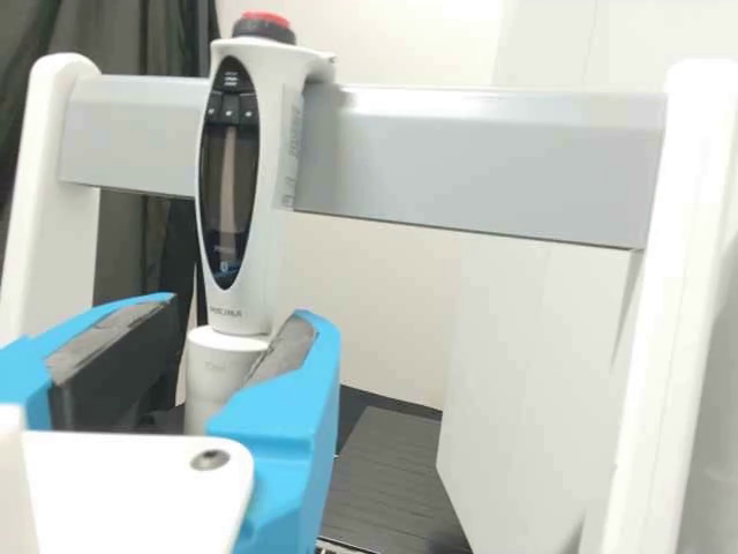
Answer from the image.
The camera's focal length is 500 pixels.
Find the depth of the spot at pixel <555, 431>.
12 in
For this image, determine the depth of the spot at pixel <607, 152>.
6 in
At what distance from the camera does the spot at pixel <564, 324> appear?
12 in
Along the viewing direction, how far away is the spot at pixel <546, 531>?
12 in
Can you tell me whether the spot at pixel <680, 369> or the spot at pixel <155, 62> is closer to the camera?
The spot at pixel <680, 369>
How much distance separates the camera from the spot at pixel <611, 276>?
10 in
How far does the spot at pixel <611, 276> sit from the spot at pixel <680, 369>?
4 in
